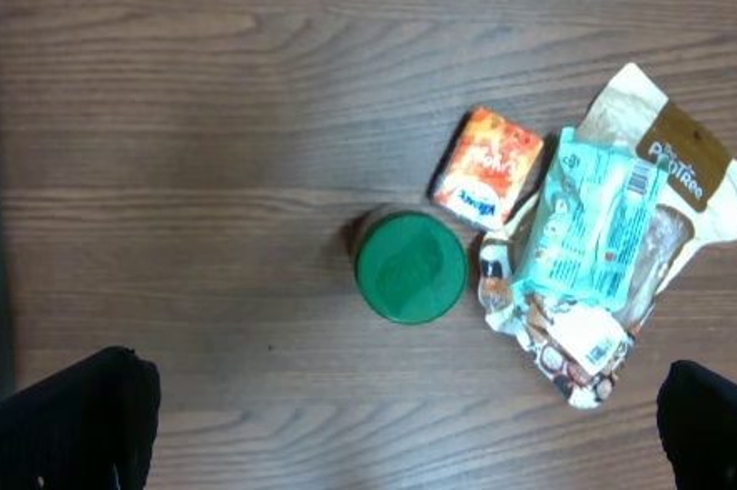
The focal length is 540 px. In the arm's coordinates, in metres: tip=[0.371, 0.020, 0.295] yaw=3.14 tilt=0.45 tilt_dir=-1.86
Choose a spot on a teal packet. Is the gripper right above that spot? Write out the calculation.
Teal packet: pixel (604, 184)
Going straight down, the gripper lands at: (346, 227)
Error right in the picture ≈ 0.175 m
Error up in the picture ≈ 0.034 m
Picture right, in the arm's axes = (cos(yaw), sin(yaw)) = (cos(3.14), sin(3.14)) = (-1.000, 0.002)
Picture up, in the arm's axes = (-sin(yaw), cos(yaw)) = (-0.002, -1.000)
Move = error right * picture right + error up * picture up = 0.175 * (-1.000, 0.002) + 0.034 * (-0.002, -1.000) = (-0.175, -0.034) m
Goal = tip + move = (0.371, 0.020) + (-0.175, -0.034) = (0.196, -0.014) m
Length of the move = sqrt((-0.175)^2 + (-0.034)^2) = 0.178 m
Lined up (within 0.02 m)? 0.178 >= 0.02, so no
